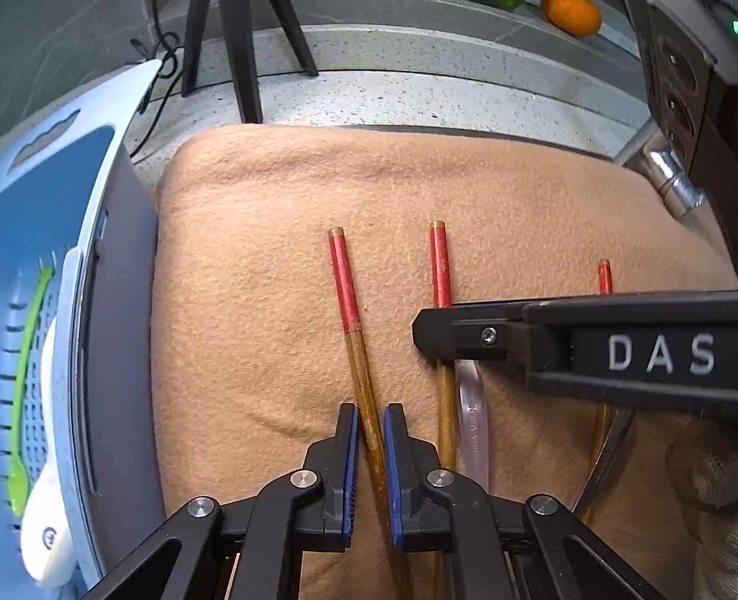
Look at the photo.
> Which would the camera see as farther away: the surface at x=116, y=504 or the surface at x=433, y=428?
The surface at x=433, y=428.
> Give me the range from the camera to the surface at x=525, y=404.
5.1 inches.
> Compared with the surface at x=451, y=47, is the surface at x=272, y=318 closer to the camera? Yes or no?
Yes.
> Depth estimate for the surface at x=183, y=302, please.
5.0 inches.
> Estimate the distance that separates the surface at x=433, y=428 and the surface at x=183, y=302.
4.5 inches.
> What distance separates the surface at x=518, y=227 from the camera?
6.4 inches.
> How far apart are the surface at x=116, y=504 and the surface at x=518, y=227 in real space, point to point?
8.5 inches.
